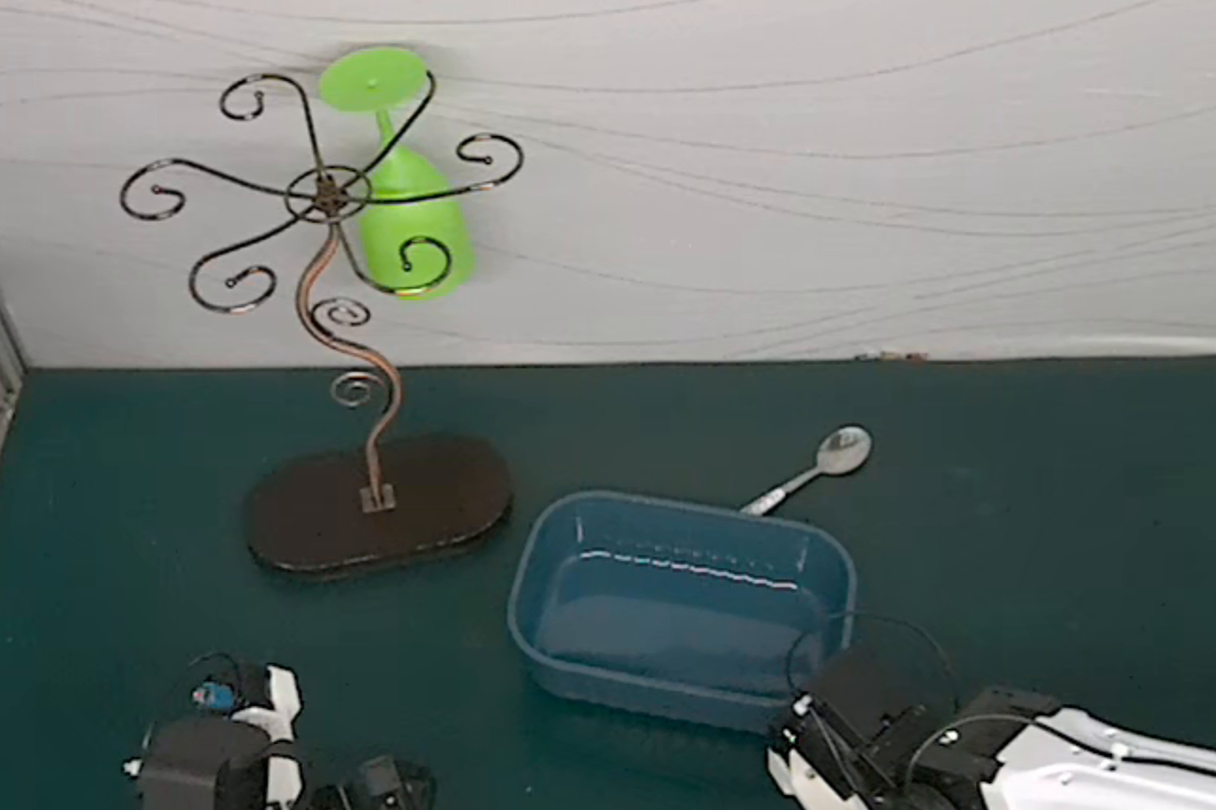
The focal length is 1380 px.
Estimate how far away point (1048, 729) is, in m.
0.62
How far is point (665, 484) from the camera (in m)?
1.14
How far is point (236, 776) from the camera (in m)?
0.69
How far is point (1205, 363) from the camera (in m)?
1.26
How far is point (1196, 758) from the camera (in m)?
0.58
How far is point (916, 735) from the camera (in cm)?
73.4
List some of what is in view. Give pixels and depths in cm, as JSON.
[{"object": "dark metal scroll cup stand", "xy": [325, 523], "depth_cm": 109.3}, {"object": "metal spoon", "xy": [844, 448], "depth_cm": 116.3}]
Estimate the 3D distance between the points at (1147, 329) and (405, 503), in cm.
67.9
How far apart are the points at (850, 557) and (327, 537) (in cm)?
41.3
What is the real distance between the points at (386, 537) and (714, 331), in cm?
34.9
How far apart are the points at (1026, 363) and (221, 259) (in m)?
0.74
